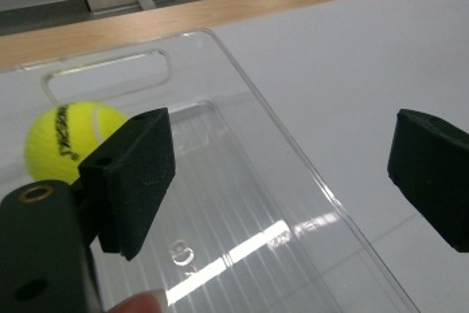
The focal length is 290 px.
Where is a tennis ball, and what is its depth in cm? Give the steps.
Pixel: (70, 129)
Edges: (33, 177), (95, 102)
Size in the image = √((95 − 33)² + (177 − 102)²) = 97 px
True size ≈ 5.4 cm
Depth = focal length × true size ÷ size in the image = 290 × 5.4 ÷ 97 = 16.1 cm
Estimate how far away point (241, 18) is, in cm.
41.7
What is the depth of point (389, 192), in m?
0.240
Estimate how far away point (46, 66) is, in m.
0.296
